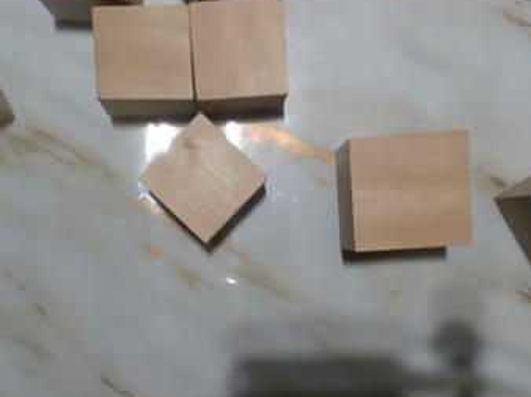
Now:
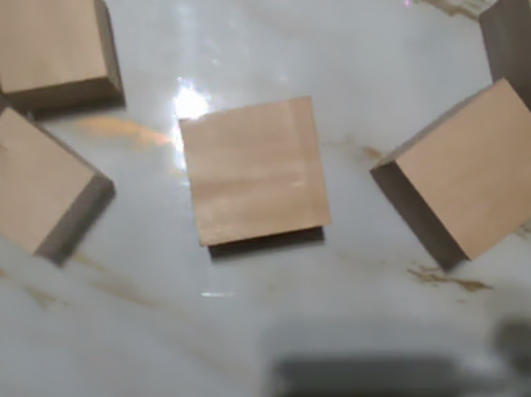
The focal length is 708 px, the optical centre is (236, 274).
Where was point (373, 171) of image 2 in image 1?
[498, 200]
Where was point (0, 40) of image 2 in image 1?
[200, 53]
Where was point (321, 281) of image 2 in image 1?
[438, 292]
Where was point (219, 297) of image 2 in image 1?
[345, 295]
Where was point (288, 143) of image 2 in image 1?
[442, 171]
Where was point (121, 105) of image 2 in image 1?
[280, 116]
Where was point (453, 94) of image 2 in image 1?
out of view
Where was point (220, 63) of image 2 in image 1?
[373, 88]
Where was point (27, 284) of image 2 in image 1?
[179, 265]
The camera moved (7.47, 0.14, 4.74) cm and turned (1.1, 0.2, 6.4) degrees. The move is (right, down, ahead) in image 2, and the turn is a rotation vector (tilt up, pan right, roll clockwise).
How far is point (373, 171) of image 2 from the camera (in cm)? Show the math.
Match in image 1: (498, 200)
Lens distortion: small
With the camera's turn undone = (498, 200) rotated by (-1.1, -0.2, -6.4) degrees = (486, 185)
Parallax in x = 486 - 373 = 113 px
Pixels from centre = 486 - 236 = 250 px
Depth = (focal length * move right - pixels from centre * move ahead) / parallax = (708 * 7.47 - 250 * 4.74) / 113 = (5288.76 - 1185) / 113 = 4103.76 / 113 = 36.3 cm
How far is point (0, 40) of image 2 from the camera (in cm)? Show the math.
Match in image 1: (200, 53)
Lens distortion: small
With the camera's turn undone = (200, 53) rotated by (-1.1, -0.2, -6.4) degrees = (174, 73)
Parallax in x = 174 - 0 = 174 px
Pixels from centre = 174 - 236 = -62 px
Depth = (focal length * move right - pixels from centre * move ahead) / parallax = (708 * 7.47 - (-62) * 4.74) / 174 = (5288.76 - (-293.88)) / 174 = 5582.64 / 174 = 32.1 cm
